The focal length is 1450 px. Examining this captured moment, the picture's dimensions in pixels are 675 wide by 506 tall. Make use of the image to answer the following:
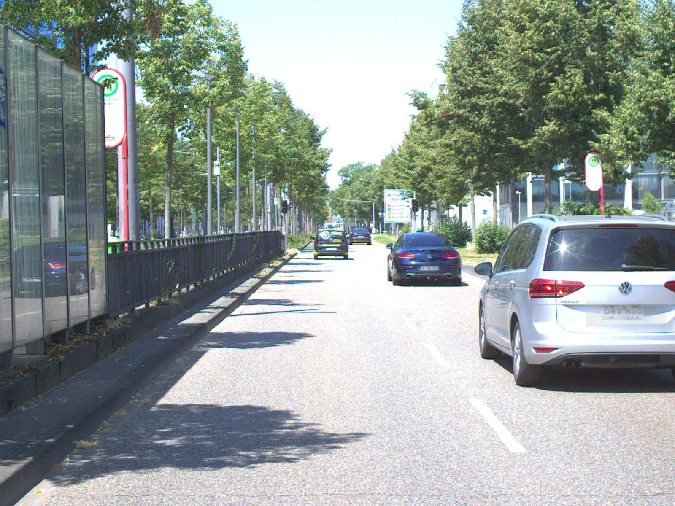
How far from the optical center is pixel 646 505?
8.15m

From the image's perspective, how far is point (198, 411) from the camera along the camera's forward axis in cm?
1232

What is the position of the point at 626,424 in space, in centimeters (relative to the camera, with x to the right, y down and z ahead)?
(228, 135, 1143)

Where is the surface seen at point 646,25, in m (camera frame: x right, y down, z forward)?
(9.84, -7.20, 46.06)

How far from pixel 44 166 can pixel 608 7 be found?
35943 mm

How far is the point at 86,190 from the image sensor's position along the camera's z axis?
1446 centimetres

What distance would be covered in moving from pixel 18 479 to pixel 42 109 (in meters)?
4.87

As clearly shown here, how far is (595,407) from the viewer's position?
41.3 ft

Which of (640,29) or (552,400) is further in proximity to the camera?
(640,29)

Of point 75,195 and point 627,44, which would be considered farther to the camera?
point 627,44

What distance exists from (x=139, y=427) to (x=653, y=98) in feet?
91.8

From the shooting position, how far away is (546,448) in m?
10.2

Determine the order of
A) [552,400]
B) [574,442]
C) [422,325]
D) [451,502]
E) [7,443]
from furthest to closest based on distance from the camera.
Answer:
[422,325], [552,400], [574,442], [7,443], [451,502]

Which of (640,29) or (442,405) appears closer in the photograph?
(442,405)

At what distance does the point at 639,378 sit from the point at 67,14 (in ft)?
26.2

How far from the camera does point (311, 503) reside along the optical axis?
8245mm

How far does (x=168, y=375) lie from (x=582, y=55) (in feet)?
114

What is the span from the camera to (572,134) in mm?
47070

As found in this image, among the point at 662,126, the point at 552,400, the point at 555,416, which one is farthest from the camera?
the point at 662,126

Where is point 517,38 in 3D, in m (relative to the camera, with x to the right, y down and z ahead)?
(6.08, -7.24, 48.98)

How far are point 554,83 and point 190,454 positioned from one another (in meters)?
38.2

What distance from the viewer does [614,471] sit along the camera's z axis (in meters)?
9.29

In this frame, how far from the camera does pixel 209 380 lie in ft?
48.4
